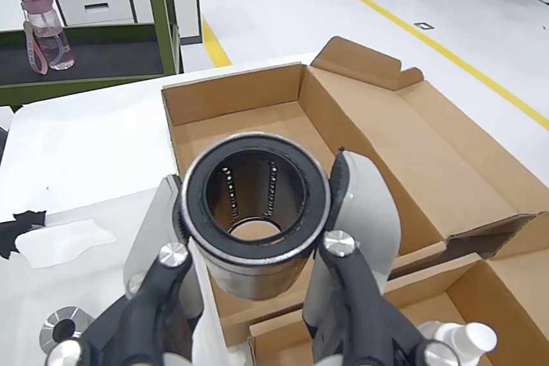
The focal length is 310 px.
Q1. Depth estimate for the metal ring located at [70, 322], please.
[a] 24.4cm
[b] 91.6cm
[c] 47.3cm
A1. [a]

